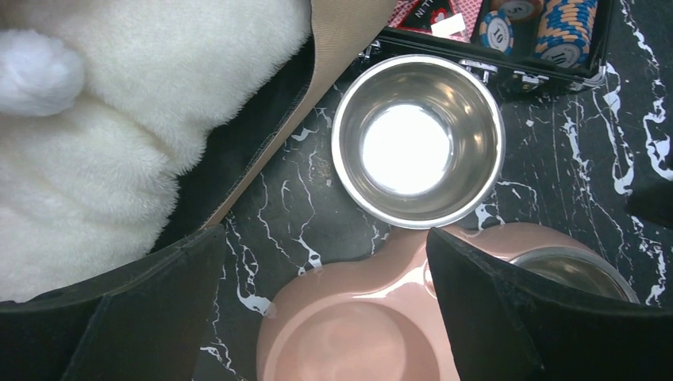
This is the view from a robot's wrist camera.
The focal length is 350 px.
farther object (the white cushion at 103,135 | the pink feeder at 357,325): The pink feeder.
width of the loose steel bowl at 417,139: 13.2 centimeters.
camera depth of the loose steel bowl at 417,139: 30.3 centimeters.
